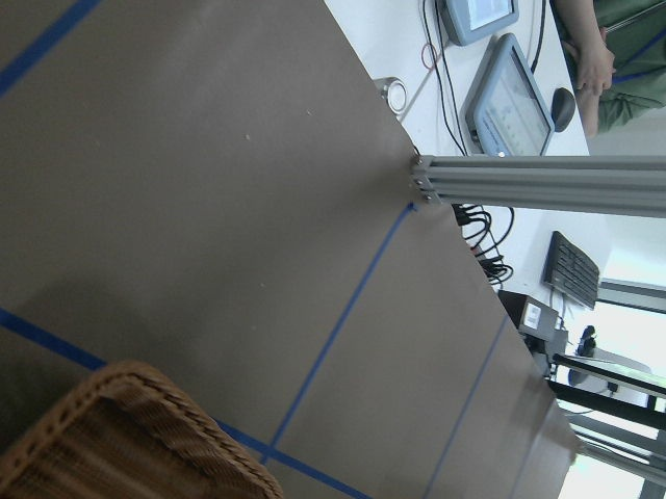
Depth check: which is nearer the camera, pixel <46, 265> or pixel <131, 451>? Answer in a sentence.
Pixel <46, 265> is closer to the camera.
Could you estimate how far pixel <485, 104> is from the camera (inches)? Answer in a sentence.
It's 35 in away.
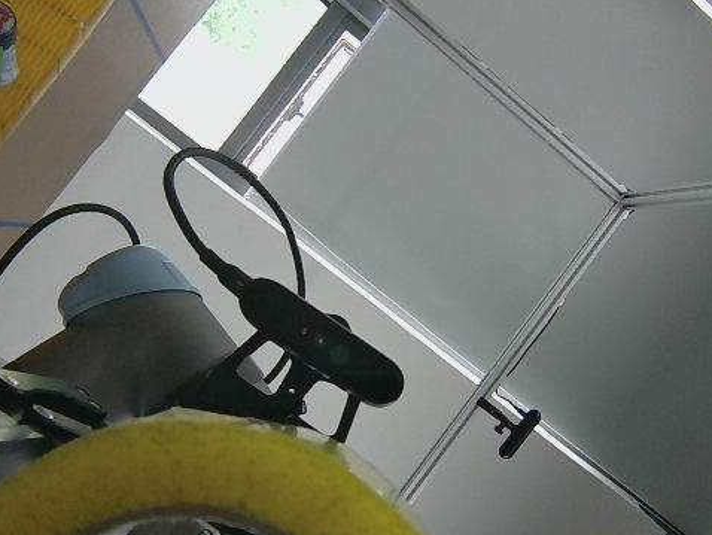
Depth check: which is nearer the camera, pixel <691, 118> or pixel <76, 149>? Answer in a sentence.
Pixel <76, 149> is closer to the camera.
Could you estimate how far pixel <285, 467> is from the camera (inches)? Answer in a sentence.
It's 4 in away.
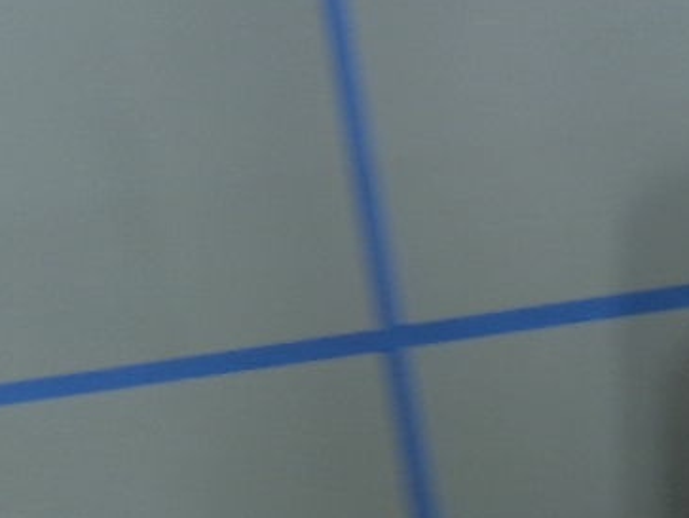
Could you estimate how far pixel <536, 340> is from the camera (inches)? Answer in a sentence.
It's 15 in away.
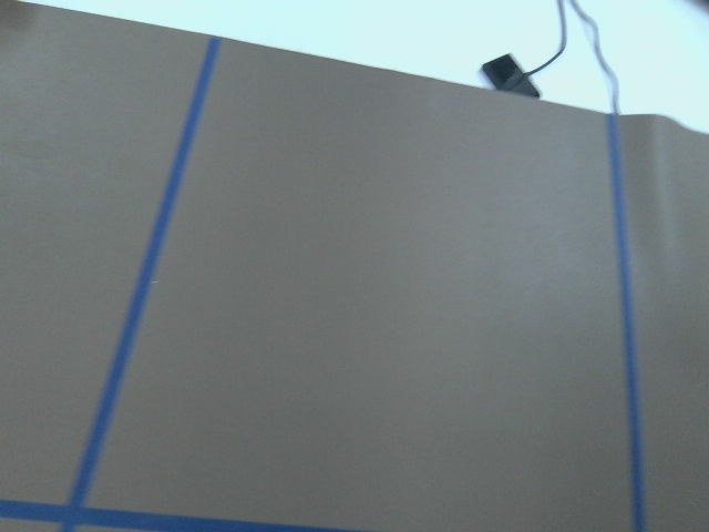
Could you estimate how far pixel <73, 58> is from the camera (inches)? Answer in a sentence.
It's 17 in away.
